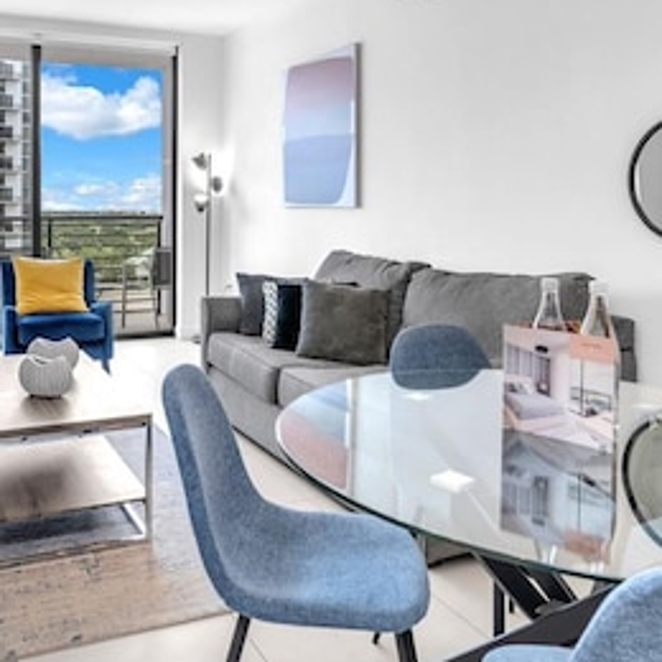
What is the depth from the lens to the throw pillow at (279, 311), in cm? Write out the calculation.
Edges: (283, 280), (279, 350)
Physical size across the view ≈ 36.7 cm
Apparent size = √((283 − 279)² + (350 − 280)²) = 70 px
Focal length ≈ 730 px
Depth = focal length × physical size ÷ apparent size = 730 × 36.7 ÷ 70 = 382.7 cm
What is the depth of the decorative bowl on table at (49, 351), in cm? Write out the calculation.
Edges: (30, 343), (79, 358)
Physical size across the view ≈ 21.0 cm
Apparent size = √((79 − 30)² + (358 − 343)²) = 51 px
Depth = focal length × physical size ÷ apparent size = 730 × 21.0 ÷ 51 = 300.6 cm
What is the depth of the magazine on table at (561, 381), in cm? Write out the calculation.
Edges: (564, 329), (564, 444)
Physical size across the view ≈ 27.3 cm
Apparent size = 444 − 329 = 115 px
Depth = focal length × physical size ÷ apparent size = 730 × 27.3 ÷ 115 = 173.3 cm
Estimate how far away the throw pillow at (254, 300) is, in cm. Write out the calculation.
Edges: (257, 273), (244, 335)
Physical size across the view ≈ 36.8 cm
Apparent size = √((257 − 244)² + (335 − 273)²) = 63 px
Depth = focal length × physical size ÷ apparent size = 730 × 36.8 ÷ 63 = 426.4 cm
